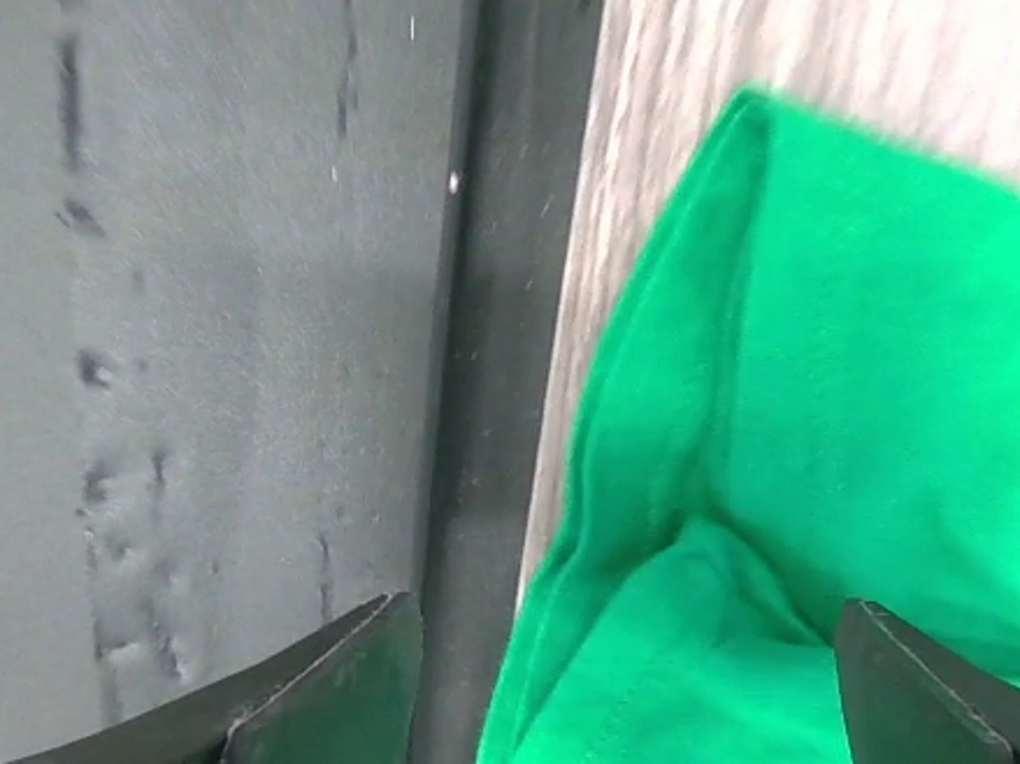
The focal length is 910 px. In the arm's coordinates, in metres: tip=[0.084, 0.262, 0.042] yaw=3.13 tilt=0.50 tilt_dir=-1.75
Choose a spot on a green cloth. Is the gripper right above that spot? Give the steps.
Green cloth: at (886, 382)
Spot straight below the gripper: (612, 550)
Offset right in the picture ~ 0.050 m
Offset up in the picture ~ 0.034 m
Picture right, in the arm's axes = (cos(yaw), sin(yaw)) = (cos(3.13), sin(3.13)) = (-1.000, 0.012)
Picture up, in the arm's axes = (-sin(yaw), cos(yaw)) = (-0.012, -1.000)
Move = offset right * picture right + offset up * picture up = 0.050 * (-1.000, 0.012) + 0.034 * (-0.012, -1.000) = (-0.050, -0.033) m
New position = tip + move = (0.084, 0.262) + (-0.050, -0.033) = (0.034, 0.229) m
Distance to move = sqrt((-0.050)**2 + (-0.033)**2) = 0.060 m
Lined up (within 0.02 m)? 0.060 >= 0.02, so no
